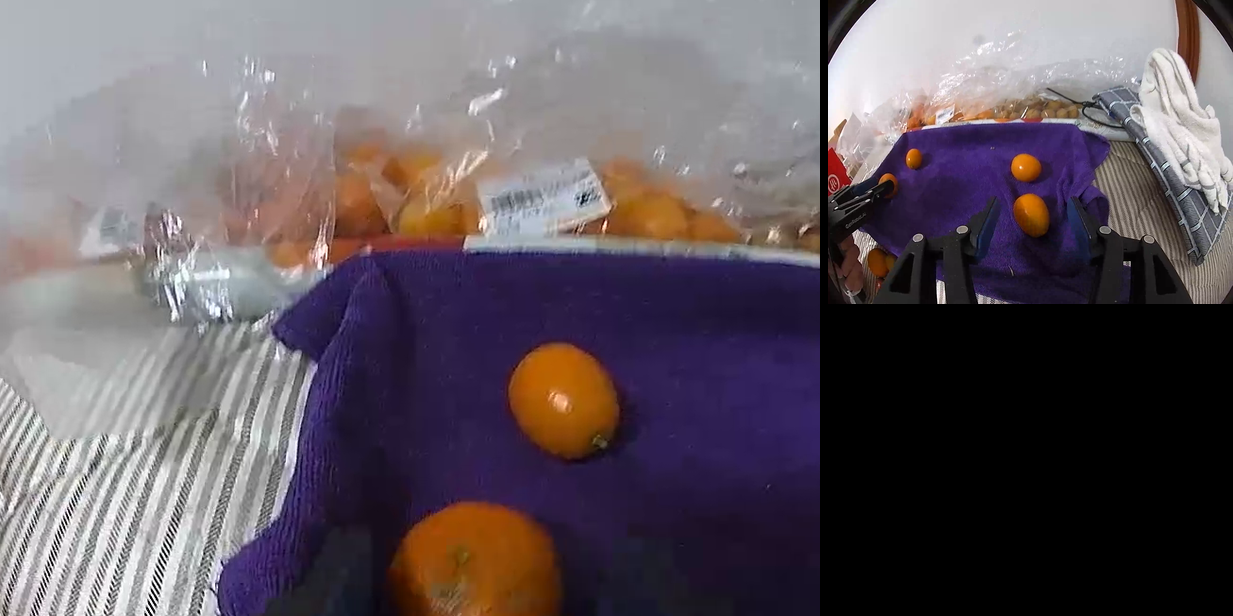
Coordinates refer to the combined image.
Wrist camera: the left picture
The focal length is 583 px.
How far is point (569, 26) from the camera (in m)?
0.264
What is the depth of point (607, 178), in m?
0.263
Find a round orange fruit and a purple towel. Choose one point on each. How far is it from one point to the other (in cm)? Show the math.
Round orange fruit: pixel (476, 584), depth ≈ 11.8 cm
Purple towel: pixel (791, 399), depth ≈ 20.0 cm
Gap in the image plane ≈ 12.1 cm
Depth gap = 20.0 − 11.8 = 8.2 cm
Distance = √(gap in the image plane² + depth gap²) = √(12.1² + 8.2²) = 14.6 cm
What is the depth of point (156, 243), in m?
0.216
